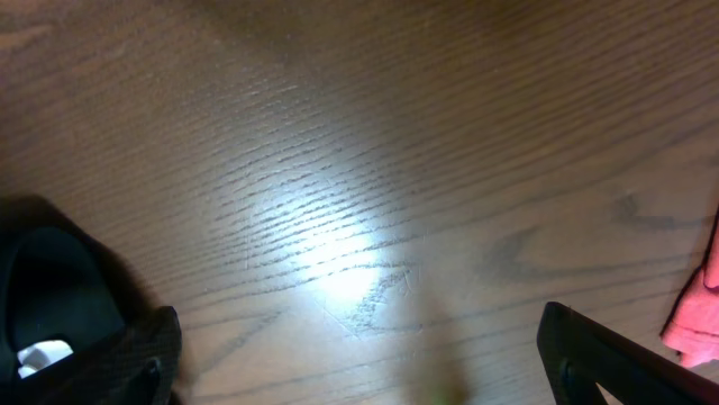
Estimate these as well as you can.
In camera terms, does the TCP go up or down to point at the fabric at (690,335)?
down
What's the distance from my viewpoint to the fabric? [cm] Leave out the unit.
24.3
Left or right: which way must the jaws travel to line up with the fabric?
right
